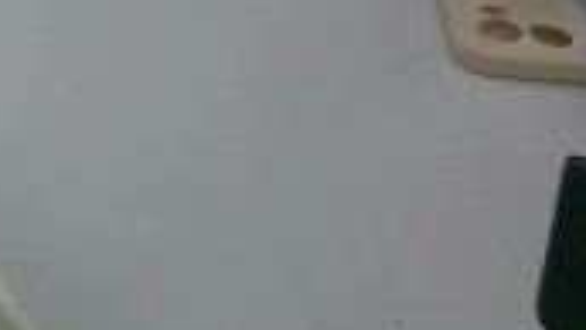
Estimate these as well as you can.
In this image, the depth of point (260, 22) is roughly 0.36m.
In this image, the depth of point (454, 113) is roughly 0.33m.
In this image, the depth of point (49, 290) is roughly 0.22m.
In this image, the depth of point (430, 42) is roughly 0.36m.
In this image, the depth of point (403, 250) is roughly 0.26m.
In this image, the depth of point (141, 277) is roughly 0.23m.
